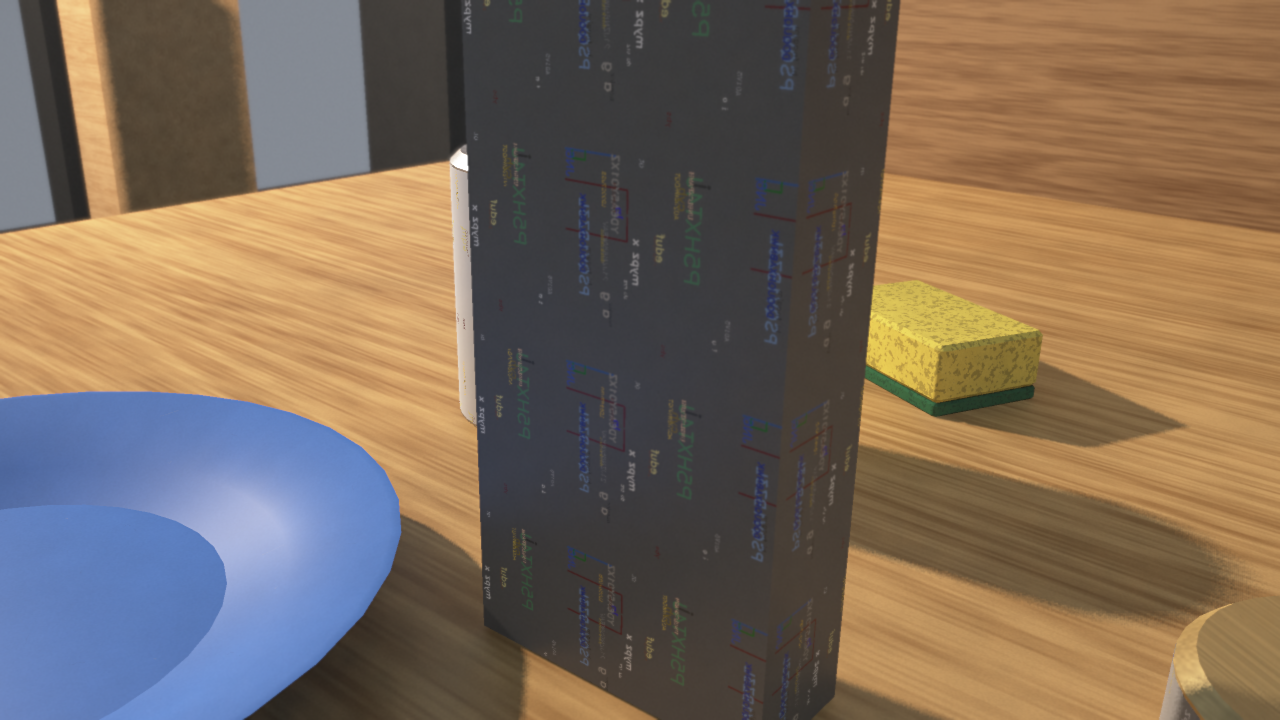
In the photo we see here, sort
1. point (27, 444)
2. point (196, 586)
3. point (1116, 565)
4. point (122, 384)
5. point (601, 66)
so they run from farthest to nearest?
point (122, 384) → point (27, 444) → point (1116, 565) → point (196, 586) → point (601, 66)

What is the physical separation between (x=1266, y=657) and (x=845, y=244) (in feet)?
0.444

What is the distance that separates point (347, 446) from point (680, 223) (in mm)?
184

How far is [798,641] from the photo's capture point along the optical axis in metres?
0.263

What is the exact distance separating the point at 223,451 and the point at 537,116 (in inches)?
7.97

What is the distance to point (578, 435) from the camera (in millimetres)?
271

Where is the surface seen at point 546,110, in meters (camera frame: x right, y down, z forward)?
(-0.021, -0.056, 0.249)

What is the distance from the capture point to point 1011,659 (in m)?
0.307

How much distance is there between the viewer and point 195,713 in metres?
0.254

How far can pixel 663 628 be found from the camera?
0.270m

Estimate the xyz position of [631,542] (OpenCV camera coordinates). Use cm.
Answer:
(-0.2, 4.4, 26.9)

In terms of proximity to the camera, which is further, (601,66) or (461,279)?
(461,279)

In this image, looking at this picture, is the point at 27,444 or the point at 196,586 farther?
the point at 27,444

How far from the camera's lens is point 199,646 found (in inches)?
11.75

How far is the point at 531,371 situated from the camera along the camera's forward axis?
27.5 centimetres

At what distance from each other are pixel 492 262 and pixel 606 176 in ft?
0.148

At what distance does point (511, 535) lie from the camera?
298 millimetres

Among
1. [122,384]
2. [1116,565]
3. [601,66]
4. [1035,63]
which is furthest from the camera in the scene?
[1035,63]

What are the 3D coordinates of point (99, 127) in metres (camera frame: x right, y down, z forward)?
(-1.304, -0.561, 2.672)

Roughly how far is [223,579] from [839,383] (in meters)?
0.198

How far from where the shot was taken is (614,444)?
264 mm

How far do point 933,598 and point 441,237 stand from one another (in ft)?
1.593

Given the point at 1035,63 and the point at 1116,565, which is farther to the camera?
the point at 1035,63
